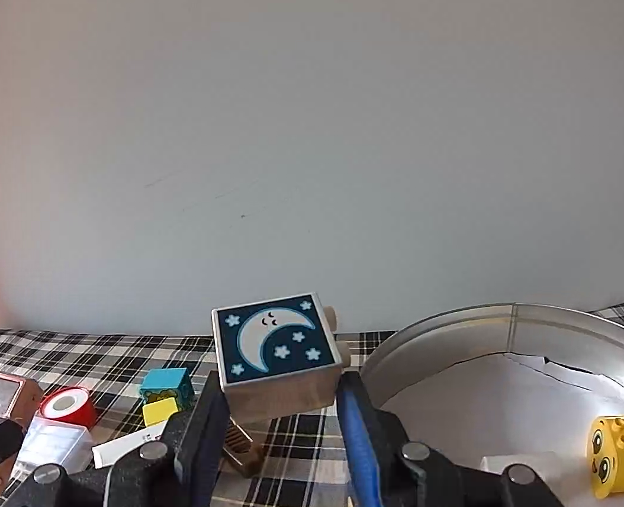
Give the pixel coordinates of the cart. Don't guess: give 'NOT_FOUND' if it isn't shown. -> NOT_FOUND
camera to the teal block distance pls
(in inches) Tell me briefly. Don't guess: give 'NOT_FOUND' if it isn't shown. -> Around 10.7 inches.
